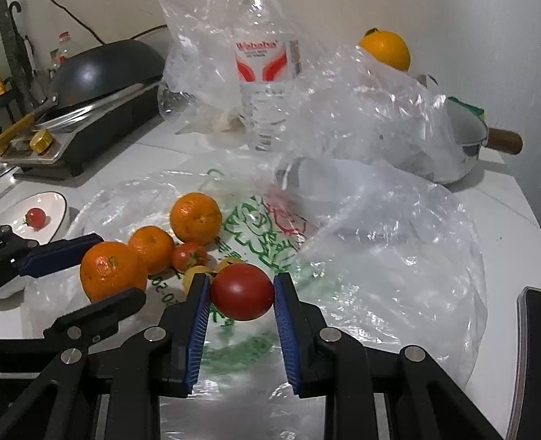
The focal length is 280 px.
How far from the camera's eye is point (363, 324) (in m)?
0.148

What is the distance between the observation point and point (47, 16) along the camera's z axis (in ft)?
1.856

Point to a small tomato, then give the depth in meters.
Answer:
[188,256], 0.205 meters

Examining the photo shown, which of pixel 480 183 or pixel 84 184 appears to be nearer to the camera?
pixel 480 183

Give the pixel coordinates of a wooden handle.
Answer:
(505, 141)

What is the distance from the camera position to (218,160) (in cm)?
26.0

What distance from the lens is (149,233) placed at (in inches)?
8.26

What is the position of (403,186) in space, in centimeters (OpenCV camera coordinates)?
(9.2, -2.2, 17.9)

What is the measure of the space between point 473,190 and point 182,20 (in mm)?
403

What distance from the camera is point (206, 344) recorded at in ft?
0.561

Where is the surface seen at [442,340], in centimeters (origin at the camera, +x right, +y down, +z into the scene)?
(10.0, 6.9, 13.0)

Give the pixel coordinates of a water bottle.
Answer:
(265, 58)

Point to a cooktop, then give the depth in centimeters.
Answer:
[111, 135], 43.0 centimeters

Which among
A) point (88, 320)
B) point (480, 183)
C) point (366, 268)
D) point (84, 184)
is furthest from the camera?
point (84, 184)

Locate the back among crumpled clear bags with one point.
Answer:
(360, 103)

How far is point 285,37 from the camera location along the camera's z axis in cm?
22.3

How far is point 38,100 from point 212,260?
3.865 feet

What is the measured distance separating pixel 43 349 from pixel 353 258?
0.599ft

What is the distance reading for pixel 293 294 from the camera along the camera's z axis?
0.106 m

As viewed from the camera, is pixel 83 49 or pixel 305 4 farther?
pixel 83 49

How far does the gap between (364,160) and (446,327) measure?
13.1cm

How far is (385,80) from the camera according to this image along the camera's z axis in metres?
0.171

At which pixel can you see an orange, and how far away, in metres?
[385,48], 0.365 metres
